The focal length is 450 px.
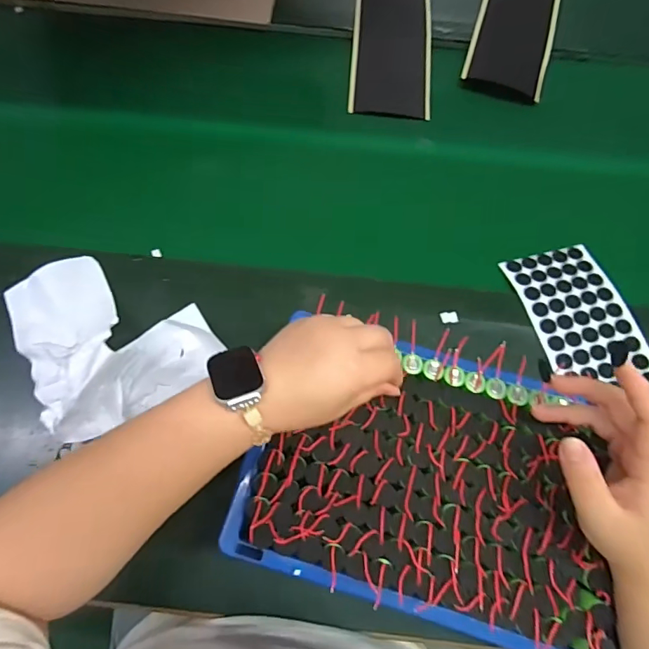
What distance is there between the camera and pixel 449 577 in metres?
0.341

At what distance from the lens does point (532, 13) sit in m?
0.690

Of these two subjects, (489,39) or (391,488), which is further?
(489,39)

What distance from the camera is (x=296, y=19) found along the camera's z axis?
110.7 centimetres

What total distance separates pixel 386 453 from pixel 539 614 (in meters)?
0.148

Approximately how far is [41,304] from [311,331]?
0.320 metres

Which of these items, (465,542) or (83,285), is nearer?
(465,542)

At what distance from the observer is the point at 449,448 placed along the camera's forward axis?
376mm

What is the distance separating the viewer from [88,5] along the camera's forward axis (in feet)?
2.354

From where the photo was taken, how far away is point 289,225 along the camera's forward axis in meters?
0.923

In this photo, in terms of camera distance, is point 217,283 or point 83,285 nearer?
point 83,285

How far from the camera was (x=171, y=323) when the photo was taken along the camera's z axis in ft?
1.466

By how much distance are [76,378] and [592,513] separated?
0.423m

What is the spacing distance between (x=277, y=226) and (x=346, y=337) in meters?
0.645

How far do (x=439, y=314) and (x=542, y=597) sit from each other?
0.264 meters

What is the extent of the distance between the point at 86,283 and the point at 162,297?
0.262 ft

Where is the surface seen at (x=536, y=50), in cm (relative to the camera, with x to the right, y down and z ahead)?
(30.6, -40.0, 65.4)

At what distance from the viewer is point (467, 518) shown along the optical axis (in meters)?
0.366

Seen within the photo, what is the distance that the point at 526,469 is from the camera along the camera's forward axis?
1.226 feet

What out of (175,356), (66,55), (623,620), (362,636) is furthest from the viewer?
(66,55)

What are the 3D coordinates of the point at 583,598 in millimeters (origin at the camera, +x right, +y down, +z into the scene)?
(189, 201, 352)

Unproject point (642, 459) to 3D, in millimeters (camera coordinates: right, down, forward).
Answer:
(201, 85, 302)

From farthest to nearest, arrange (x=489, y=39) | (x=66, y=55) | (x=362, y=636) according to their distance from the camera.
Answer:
(x=66, y=55), (x=489, y=39), (x=362, y=636)
